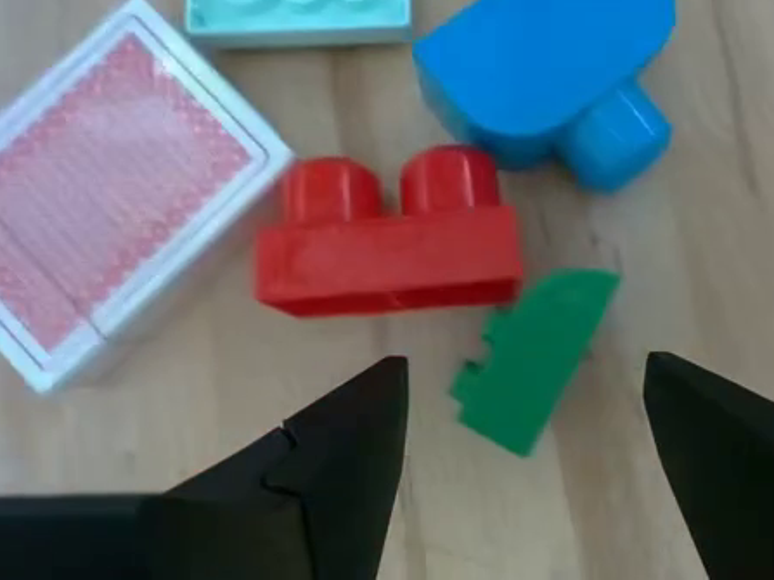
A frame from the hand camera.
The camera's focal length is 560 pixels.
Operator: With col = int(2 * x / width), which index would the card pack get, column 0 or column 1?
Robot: column 0
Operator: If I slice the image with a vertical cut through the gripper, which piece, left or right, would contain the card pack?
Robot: left
